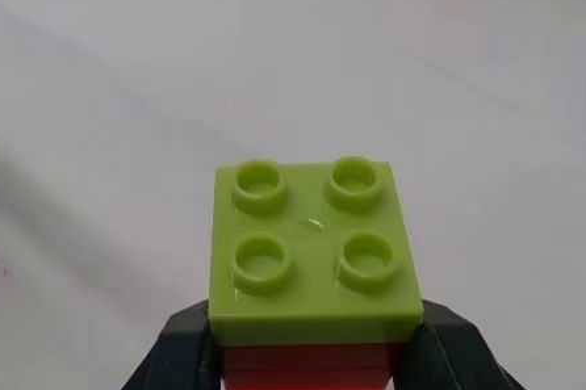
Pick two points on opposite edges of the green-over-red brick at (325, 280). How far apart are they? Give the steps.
True size ~ 3.2 cm
Opposite edges: (210, 286), (416, 277)
Apparent size = sqrt((416 - 210)**2 + (286 - 277)**2) = 206 px
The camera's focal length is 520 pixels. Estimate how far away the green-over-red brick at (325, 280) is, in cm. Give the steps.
Distance = focal length * true size / apparent size = 520 * 3.2 / 206 = 8.1 cm
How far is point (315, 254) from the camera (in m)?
0.084
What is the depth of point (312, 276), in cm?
8.1
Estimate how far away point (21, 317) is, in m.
0.153
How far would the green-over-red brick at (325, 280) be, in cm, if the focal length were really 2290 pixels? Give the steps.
Distance = focal length * true size / apparent size = 2290 * 3.2 / 206 = 35.6 cm
